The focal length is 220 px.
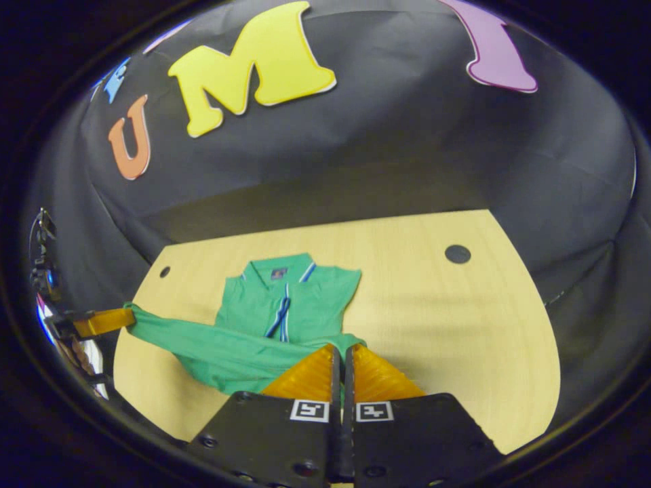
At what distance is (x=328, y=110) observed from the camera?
0.975ft

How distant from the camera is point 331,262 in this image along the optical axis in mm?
460

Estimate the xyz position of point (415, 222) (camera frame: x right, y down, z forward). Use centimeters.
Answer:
(21.6, -6.0, 49.0)

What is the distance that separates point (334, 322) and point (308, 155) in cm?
33.8

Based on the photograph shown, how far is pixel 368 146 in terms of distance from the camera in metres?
0.341

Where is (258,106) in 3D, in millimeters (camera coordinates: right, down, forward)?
(-129, -283, 305)

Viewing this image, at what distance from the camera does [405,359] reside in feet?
0.853

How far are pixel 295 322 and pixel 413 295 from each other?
21.4cm

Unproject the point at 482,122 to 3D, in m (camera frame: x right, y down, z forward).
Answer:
(0.265, -0.248, 0.245)

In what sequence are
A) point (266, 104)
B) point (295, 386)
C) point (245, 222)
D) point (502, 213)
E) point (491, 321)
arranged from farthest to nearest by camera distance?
point (245, 222), point (502, 213), point (266, 104), point (491, 321), point (295, 386)

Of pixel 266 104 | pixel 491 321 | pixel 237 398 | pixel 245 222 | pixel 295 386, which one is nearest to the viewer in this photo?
pixel 237 398

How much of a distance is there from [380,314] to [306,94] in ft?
1.435

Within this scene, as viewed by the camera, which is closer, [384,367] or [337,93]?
[384,367]

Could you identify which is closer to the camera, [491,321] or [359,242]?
[491,321]

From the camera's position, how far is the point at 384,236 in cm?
48.0

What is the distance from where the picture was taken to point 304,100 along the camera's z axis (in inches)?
11.38

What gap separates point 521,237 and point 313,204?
53.7 centimetres

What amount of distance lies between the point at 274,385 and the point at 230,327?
13.64 inches

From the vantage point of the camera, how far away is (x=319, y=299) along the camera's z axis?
38.2 centimetres

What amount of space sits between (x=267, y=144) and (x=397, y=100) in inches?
9.80

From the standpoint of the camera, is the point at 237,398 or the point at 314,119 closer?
the point at 237,398

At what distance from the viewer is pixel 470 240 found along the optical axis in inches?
15.68

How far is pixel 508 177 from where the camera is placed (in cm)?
32.5
